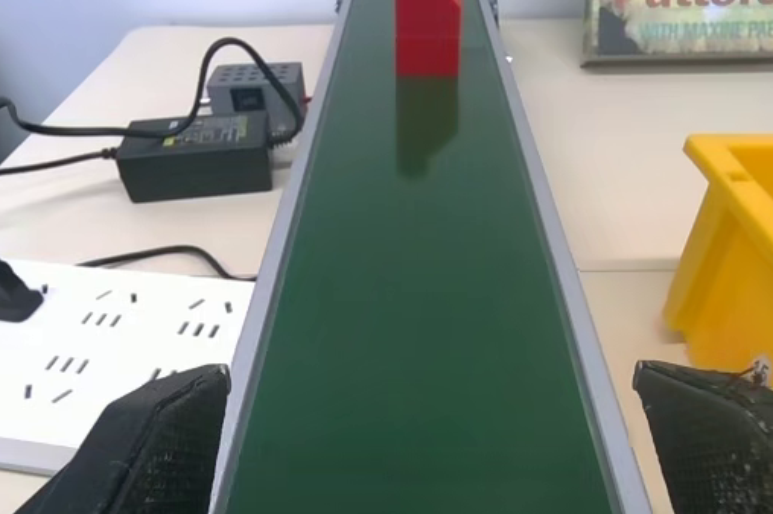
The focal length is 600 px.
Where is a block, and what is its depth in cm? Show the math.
Pixel: (429, 23)
Edge pixels: (396, 18), (461, 18)
Size in the image = 461 − 396 = 65 px
Actual size ≈ 3.0 cm
Distance = focal length × actual size ÷ size in the image = 600 × 3.0 ÷ 65 = 27.7 cm
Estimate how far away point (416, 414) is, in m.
0.14
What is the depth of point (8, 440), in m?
0.20
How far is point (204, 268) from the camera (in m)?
0.31
